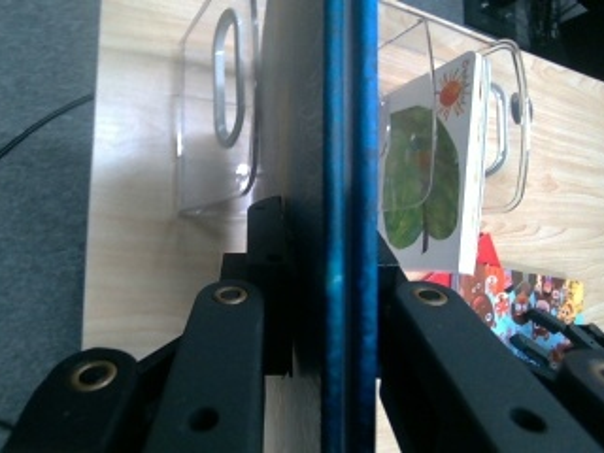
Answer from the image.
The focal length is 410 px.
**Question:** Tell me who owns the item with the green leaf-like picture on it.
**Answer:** The photo doesn't show who owns it, so I can't tell.

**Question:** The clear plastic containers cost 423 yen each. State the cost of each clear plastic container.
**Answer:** 423 yen

**Question:** Looking at this photo, what's the depth of the point at <348, 189> in inches?
**Answer:** 2.7 inches, roughly.

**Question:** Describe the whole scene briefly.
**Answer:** A black gripper reaches over a light wood-grain surface, with a dark upright object with a shiny blue edge between its jaws. Clear plastic containers with handles stand on either side, and the one on the right holds a white item with a green leaf-like shape and a red sun on it. Colourful printed items lie at the right, and grey carpet shows at the left.

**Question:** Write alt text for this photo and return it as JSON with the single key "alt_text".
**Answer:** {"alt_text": "A black gripper around a blue-edged upright object, above a light wooden surface with clear plastic containers and colourful printed items."}

